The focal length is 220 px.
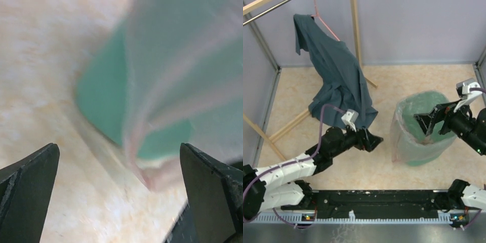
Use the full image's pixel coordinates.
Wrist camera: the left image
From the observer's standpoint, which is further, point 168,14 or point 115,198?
point 115,198

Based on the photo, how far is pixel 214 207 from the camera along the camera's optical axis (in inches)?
3.73

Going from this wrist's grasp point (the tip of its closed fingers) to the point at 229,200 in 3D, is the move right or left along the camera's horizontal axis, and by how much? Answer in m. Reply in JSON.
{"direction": "right", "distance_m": 0.042}

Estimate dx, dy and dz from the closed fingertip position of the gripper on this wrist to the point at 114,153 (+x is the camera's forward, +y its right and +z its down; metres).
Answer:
(0.180, -0.009, 0.029)

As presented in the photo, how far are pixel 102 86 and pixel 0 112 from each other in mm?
126

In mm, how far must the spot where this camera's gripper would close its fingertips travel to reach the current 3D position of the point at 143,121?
66

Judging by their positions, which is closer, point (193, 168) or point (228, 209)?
point (228, 209)

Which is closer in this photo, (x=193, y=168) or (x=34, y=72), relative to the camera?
(x=193, y=168)

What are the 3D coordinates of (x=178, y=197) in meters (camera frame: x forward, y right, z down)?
(0.369, 0.096, 0.129)

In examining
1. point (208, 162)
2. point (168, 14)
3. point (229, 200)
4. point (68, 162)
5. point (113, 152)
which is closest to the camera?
point (229, 200)

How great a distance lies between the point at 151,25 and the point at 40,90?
18.9 centimetres

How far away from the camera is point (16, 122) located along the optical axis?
0.264 meters

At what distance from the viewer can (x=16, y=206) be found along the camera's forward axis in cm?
8.9

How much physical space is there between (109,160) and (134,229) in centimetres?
10.1

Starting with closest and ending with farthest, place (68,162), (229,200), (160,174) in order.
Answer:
(229,200) → (160,174) → (68,162)

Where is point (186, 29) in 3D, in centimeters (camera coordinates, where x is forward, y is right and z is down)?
(15.6, 4.6, -6.6)

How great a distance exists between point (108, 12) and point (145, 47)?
1.045ft

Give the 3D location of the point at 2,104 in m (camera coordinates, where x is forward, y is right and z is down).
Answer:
(0.262, -0.144, -0.021)

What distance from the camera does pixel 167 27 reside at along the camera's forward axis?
163mm

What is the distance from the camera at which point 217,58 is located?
15.9 cm

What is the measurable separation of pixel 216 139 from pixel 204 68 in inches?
2.74

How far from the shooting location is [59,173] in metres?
0.272

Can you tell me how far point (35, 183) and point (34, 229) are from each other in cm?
2.3

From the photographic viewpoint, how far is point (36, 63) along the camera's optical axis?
12.21 inches

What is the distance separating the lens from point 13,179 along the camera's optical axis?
0.088 m

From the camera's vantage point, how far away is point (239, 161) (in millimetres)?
419

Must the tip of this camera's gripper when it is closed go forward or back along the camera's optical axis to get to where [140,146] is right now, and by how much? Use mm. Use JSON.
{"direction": "forward", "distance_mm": 90}
